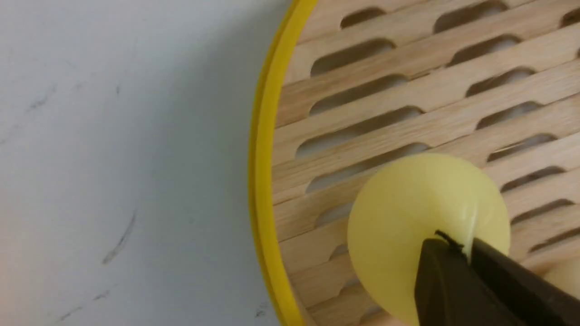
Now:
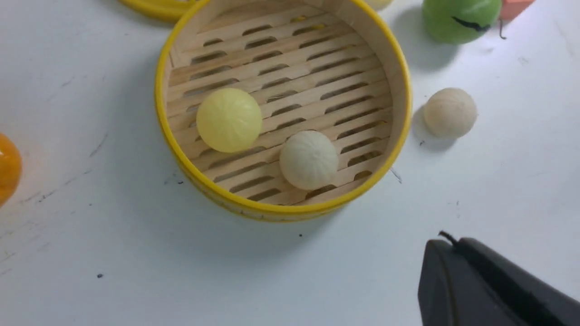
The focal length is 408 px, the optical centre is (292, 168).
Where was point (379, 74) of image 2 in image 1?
out of view
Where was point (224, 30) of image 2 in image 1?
out of view
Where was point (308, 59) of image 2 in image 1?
[577, 54]
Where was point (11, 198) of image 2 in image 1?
out of view
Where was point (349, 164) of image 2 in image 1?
out of view
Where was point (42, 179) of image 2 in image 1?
[17, 312]
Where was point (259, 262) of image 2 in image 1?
out of view
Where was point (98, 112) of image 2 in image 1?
[111, 168]
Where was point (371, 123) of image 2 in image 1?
out of view
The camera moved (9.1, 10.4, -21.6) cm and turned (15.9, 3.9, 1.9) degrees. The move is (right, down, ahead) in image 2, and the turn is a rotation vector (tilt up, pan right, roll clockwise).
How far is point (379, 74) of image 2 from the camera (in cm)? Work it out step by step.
Same point in image 1: out of view, so can't triangulate
Depth by eye ≈ 40.0 cm
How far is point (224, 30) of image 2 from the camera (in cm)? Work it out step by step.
Same point in image 1: out of view, so can't triangulate
Depth by eye ≈ 38.9 cm
